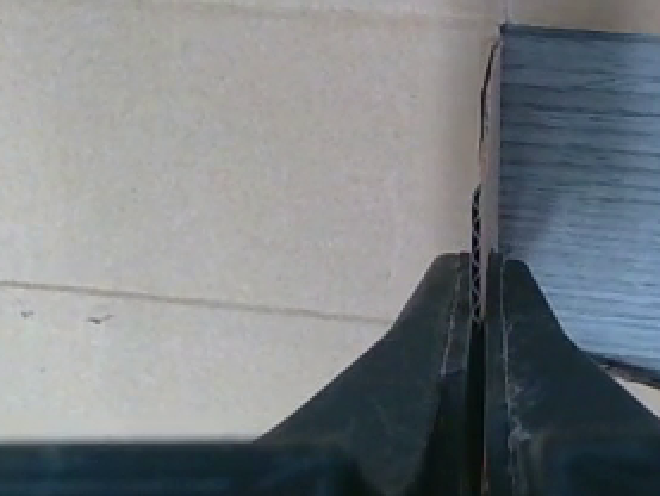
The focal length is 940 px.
Prompt: please estimate depth for point (75, 249)
Reply in plain English.
Response: I'd say 8.2 inches.

Prompt: Identify the one closer to the camera: point (346, 425) or point (415, 232). Reply in plain English.
Response: I'd say point (346, 425).

Prompt: What's the range from the camera to point (165, 342)? Reply in plain English.
Response: The camera is 8.3 inches from point (165, 342).

Prompt: how far apart point (198, 89) and point (165, 342)
Reply in plain English.
Response: Roughly 2.3 inches in a straight line.

Prompt: Is point (198, 89) more remote from the camera than point (639, 56)? Write 1 for yes and 0 for no.
Response: 1

